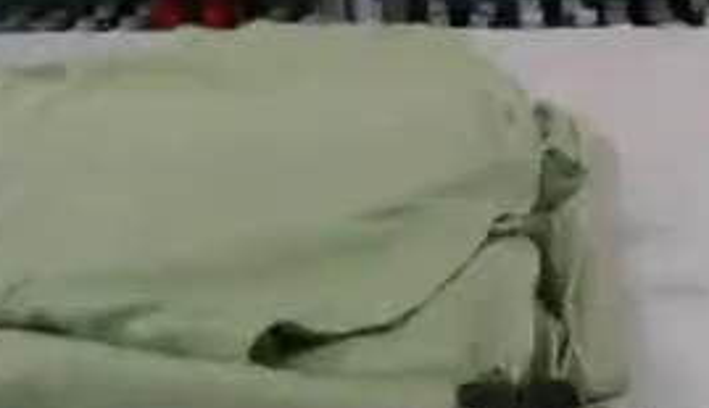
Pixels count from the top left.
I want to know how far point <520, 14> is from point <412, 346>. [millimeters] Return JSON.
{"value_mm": 1116}
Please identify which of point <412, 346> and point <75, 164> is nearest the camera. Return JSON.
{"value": "point <412, 346>"}
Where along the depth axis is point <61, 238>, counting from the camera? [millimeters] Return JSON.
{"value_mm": 353}
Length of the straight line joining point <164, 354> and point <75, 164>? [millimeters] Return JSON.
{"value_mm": 175}
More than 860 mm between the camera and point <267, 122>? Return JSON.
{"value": false}
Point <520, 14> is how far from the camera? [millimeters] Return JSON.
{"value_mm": 1304}
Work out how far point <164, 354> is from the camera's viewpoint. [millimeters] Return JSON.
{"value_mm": 274}
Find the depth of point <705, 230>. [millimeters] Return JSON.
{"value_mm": 336}
